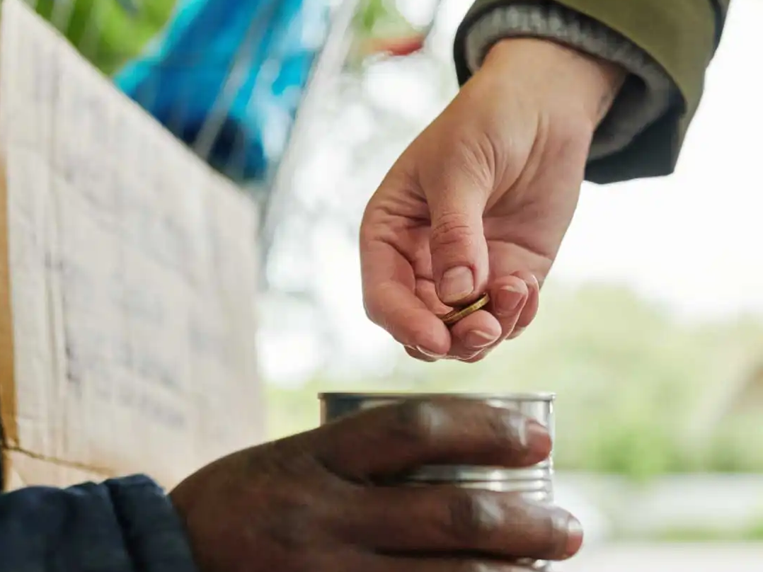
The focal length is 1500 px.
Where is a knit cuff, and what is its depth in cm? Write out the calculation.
Location: (592, 42)
Endpoints: (490, 10), (665, 112)
Apparent size = sqrt((665 - 490)^2 + (112 - 10)^2) = 203 px
Actual size: about 8.8 cm
Distance from the camera = focal length * actual size / apparent size = 1500 * 8.8 / 203 = 65.0 cm
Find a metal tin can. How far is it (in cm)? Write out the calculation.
Location: (469, 473)
Endpoints: (321, 392), (551, 502)
Apparent size = sqrt((551 - 321)^2 + (502 - 392)^2) = 255 px
Actual size: about 7.9 cm
Distance from the camera = focal length * actual size / apparent size = 1500 * 7.9 / 255 = 46.5 cm
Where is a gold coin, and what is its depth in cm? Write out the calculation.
Location: (464, 311)
Endpoints: (442, 323), (488, 298)
Apparent size = sqrt((488 - 442)^2 + (323 - 298)^2) = 52 px
Actual size: about 1.9 cm
Distance from the camera = focal length * actual size / apparent size = 1500 * 1.9 / 52 = 54.8 cm
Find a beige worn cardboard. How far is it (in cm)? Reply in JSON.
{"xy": [112, 278], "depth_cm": 74.1}
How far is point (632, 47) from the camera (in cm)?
64.1
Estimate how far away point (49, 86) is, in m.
0.70
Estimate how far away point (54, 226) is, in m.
0.67
